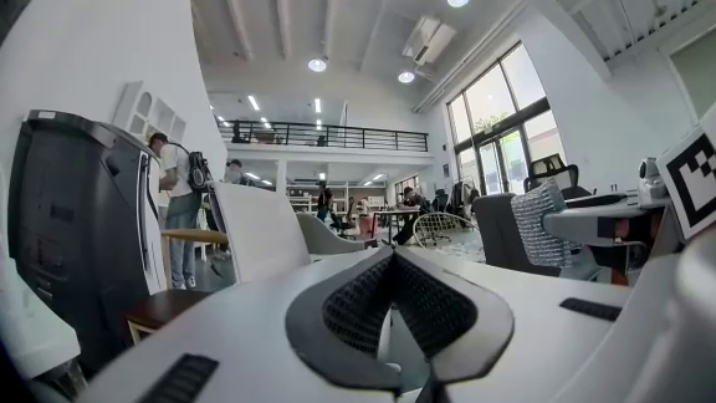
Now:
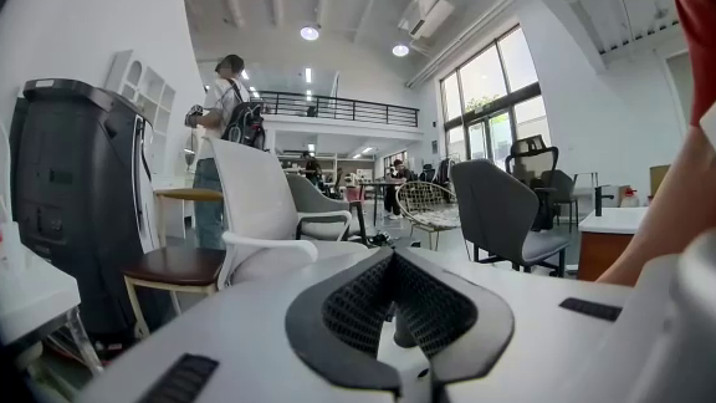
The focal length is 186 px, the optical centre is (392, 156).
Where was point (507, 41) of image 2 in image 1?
[511, 59]
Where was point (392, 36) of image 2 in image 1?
[397, 64]
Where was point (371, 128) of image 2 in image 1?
[381, 155]
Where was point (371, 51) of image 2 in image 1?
[377, 79]
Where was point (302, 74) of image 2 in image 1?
[312, 104]
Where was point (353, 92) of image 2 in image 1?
[362, 120]
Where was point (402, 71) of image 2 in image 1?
[408, 97]
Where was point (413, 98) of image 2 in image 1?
[421, 123]
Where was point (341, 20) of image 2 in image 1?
[347, 51]
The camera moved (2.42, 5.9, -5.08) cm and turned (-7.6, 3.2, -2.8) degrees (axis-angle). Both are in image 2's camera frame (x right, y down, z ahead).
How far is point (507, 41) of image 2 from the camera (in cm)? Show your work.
Match in image 1: (511, 59)
Lens distortion: too large to triangulate
Estimated depth ≈ 384.1 cm
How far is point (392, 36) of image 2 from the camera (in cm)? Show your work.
Match in image 1: (397, 64)
Lens distortion: too large to triangulate
Estimated depth ≈ 569.2 cm
